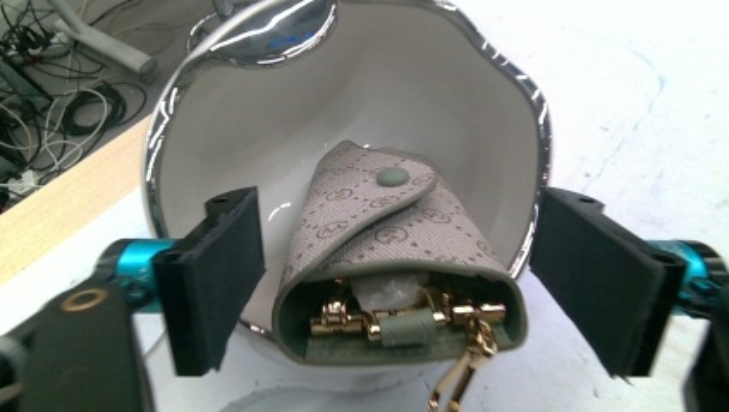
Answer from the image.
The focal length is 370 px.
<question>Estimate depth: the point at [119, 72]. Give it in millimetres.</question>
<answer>1253 mm</answer>
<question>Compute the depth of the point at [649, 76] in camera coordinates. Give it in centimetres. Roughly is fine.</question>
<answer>24 cm</answer>
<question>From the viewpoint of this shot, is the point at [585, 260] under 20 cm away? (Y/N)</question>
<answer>Y</answer>
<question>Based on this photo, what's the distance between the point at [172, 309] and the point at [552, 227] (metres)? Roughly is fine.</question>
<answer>0.09 m</answer>
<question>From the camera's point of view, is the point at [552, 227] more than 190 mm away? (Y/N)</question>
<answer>N</answer>
